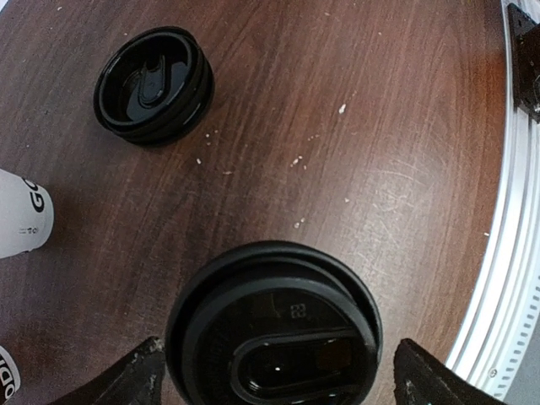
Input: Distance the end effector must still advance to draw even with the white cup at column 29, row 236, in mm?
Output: Roughly 80 mm.
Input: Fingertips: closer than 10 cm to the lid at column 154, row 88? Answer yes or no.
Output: No.
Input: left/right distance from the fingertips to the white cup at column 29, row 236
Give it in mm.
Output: Left by 203 mm.
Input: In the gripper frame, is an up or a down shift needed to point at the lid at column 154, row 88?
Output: Up.
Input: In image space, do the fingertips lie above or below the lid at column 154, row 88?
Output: Below.
